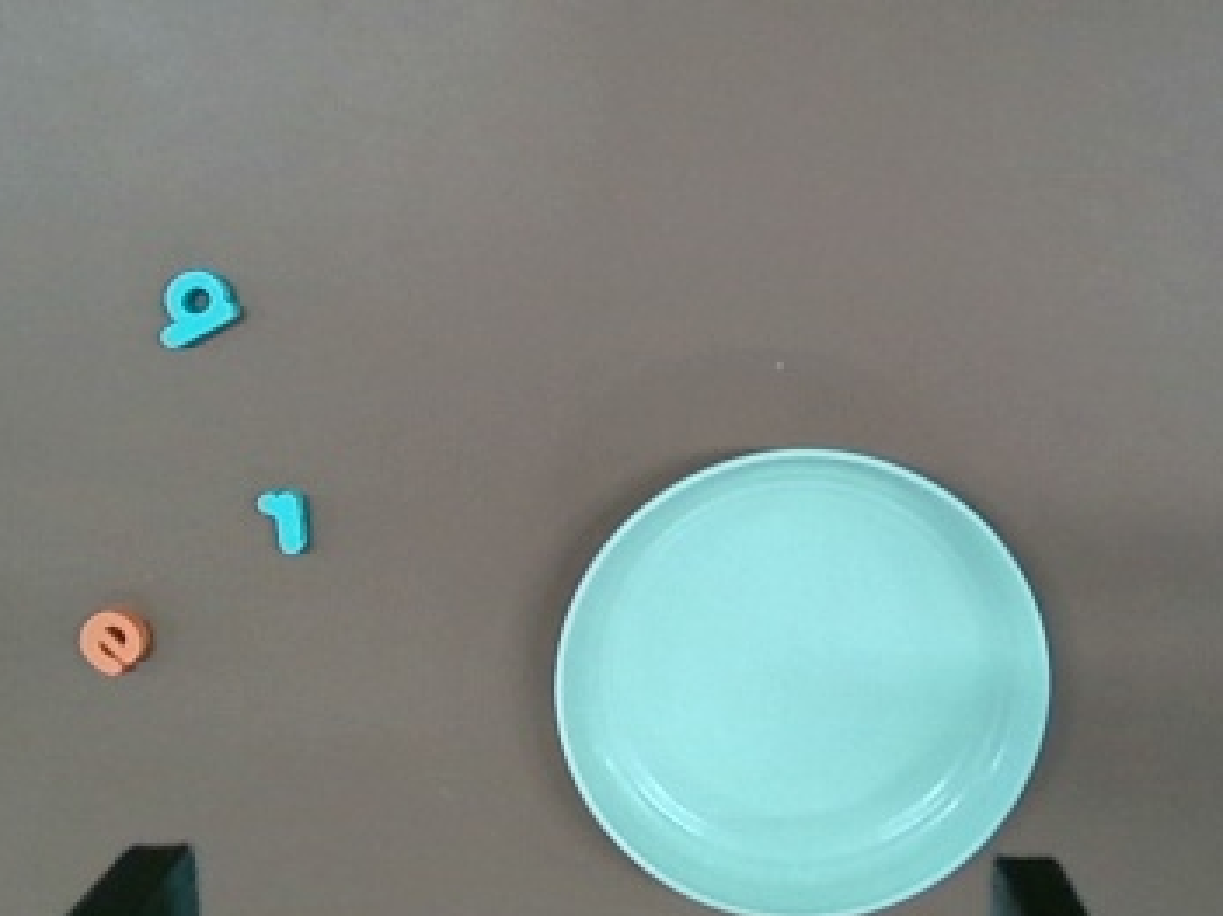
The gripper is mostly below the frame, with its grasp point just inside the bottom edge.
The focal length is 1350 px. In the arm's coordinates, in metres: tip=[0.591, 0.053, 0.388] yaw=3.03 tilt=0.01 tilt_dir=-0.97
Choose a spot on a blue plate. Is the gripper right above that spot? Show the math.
Blue plate: pixel (806, 649)
Going straight down, the gripper lands at: (667, 440)
Gap right in the picture ≈ 0.056 m
Gap up in the picture ≈ -0.087 m
Picture right, in the arm's axes = (cos(yaw), sin(yaw)) = (cos(3.03), sin(3.03)) = (-0.994, 0.111)
Picture up, in the arm's axes = (-sin(yaw), cos(yaw)) = (-0.111, -0.994)
Move = gap right × picture right + gap up × picture up = 0.056 × (-0.994, 0.111) + (-0.087) × (-0.111, -0.994) = (-0.046, 0.093) m
Target = tip + move = (0.591, 0.053) + (-0.046, 0.093) = (0.545, 0.146) m
Distance to move = √((-0.046)² + 0.093²) = 0.104 m
Lined up (within 0.02 m)? 0.104 ≥ 0.02, so no
